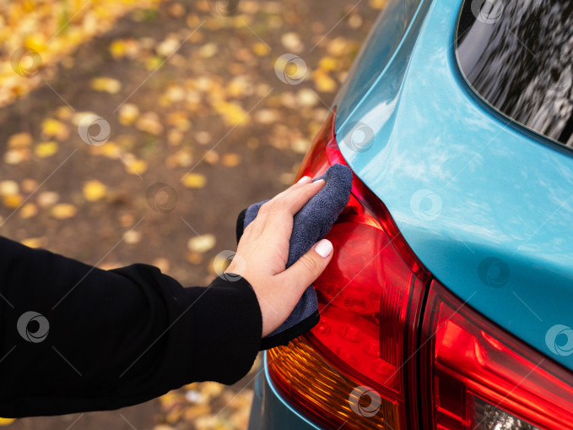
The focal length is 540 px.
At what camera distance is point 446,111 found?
1.11 metres

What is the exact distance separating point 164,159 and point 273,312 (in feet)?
8.85

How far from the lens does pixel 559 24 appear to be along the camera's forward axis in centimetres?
113

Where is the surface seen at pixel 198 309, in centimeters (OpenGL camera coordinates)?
(-18, -19, -110)

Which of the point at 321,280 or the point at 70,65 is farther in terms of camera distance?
the point at 70,65

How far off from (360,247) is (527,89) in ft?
1.49

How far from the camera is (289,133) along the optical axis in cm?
384

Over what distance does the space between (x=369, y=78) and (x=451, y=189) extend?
548 millimetres

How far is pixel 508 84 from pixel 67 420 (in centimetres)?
243

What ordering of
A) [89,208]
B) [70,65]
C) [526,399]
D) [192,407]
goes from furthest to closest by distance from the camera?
[70,65] > [89,208] > [192,407] > [526,399]

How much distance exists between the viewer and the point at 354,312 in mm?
1112

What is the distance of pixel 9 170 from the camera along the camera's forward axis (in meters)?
3.58

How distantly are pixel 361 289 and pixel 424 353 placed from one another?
0.17 metres

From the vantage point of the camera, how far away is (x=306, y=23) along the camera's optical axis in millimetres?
4599

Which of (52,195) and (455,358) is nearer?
(455,358)

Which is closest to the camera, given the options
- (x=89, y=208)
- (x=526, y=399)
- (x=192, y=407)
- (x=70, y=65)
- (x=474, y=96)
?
(x=526, y=399)

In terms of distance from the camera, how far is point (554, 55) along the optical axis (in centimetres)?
110

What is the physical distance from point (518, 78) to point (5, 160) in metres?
3.47

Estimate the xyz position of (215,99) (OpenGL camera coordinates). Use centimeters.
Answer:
(-53, 86, -401)

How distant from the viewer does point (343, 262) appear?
1.15 meters

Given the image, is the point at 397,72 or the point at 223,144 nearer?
the point at 397,72

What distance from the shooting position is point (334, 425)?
1.17 meters

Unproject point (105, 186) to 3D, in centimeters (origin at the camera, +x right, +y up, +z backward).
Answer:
(-118, 19, -351)
